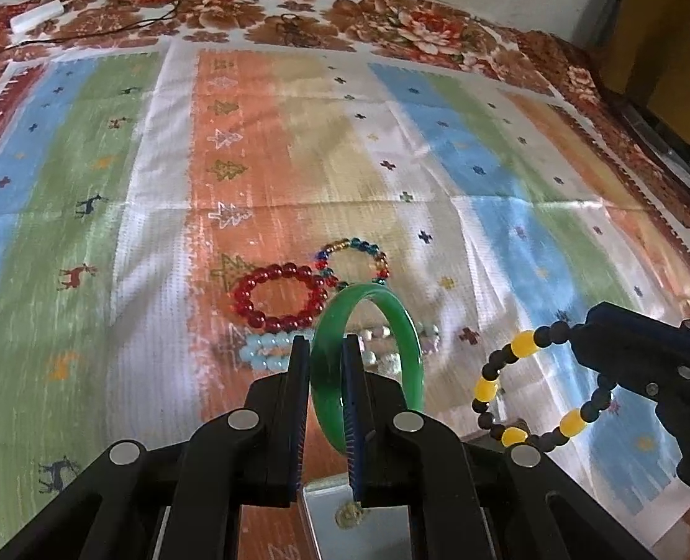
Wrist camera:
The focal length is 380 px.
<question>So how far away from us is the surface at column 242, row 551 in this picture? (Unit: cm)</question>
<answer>18.4 cm</answer>
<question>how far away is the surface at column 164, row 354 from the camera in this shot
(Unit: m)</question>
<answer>0.249 m</answer>
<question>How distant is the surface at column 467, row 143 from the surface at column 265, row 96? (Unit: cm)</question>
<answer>31.3 cm</answer>
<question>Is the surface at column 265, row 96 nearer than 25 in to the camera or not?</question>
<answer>Yep</answer>
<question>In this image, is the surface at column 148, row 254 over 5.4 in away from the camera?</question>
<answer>Yep</answer>
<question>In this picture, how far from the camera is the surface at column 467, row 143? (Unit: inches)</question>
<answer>21.3 in</answer>
